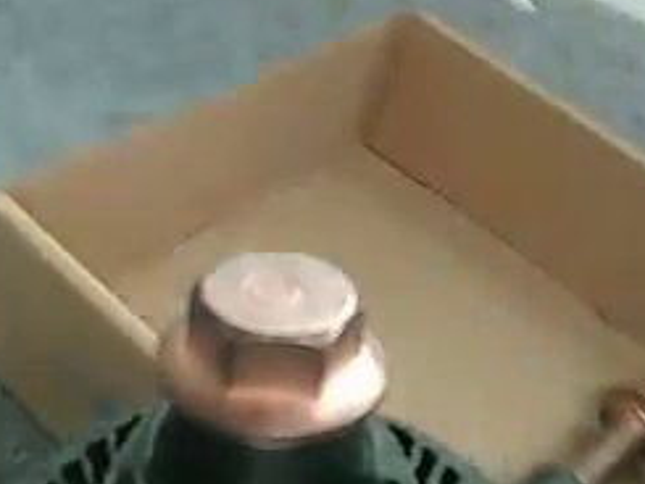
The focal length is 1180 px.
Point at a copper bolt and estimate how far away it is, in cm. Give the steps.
Location: (275, 356)
Opposite edges: (163, 391), (361, 312)
Span in pixels = √((361 - 163)² + (391 - 312)²) = 213 px
Real span ≈ 2.0 cm
Distance = focal length × real span / span in pixels = 1180 × 2.0 / 213 = 11.1 cm
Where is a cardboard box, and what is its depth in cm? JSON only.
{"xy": [538, 269], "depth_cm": 34.0}
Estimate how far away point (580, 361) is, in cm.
31.8
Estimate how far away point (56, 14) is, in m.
0.394
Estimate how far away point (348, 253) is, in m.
0.330
